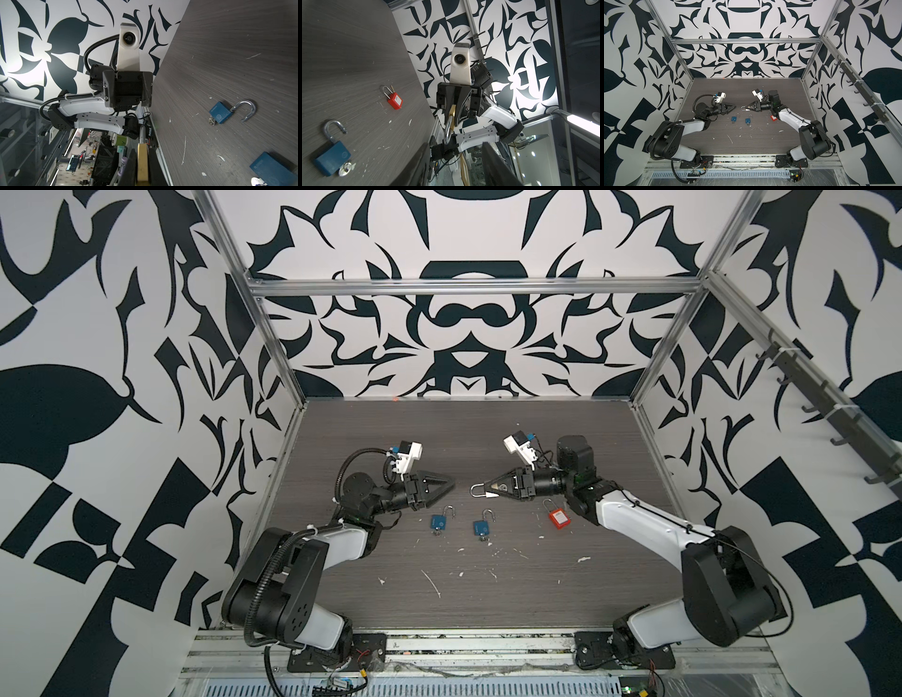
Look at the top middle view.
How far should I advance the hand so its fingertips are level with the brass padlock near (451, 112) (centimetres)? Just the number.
6.9

